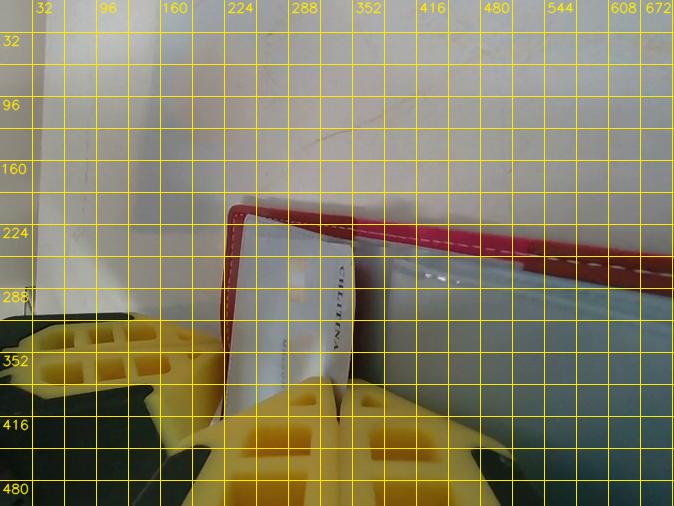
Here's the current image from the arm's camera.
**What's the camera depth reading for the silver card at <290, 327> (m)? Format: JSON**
{"value_m": 0.114}

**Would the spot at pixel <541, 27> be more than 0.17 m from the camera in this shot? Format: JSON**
{"value": false}

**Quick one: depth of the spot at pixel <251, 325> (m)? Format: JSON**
{"value_m": 0.133}

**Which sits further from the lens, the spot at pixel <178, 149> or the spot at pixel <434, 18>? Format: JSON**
{"value": "spot at pixel <178, 149>"}

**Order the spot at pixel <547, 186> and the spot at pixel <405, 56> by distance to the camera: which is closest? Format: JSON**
{"value": "spot at pixel <547, 186>"}

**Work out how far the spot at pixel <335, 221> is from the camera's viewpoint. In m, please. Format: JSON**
{"value_m": 0.110}

